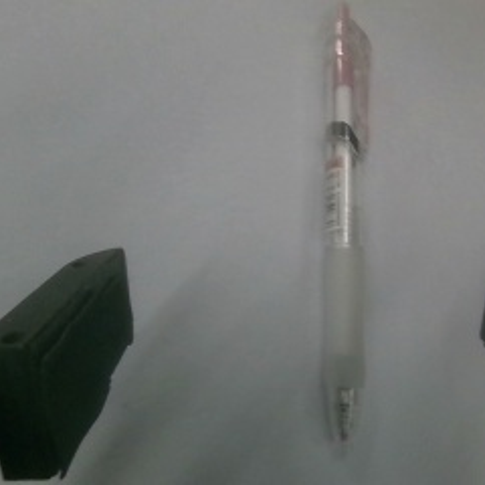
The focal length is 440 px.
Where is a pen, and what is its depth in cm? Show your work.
Location: (348, 47)
Edge pixels: (326, 223), (358, 223)
Size in pixels = 358 - 326 = 32 px
True size ≈ 1.1 cm
Depth = focal length × true size / size in pixels = 440 × 1.1 / 32 = 15.1 cm
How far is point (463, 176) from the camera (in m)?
0.16
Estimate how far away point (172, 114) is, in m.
0.15
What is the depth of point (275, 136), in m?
0.15
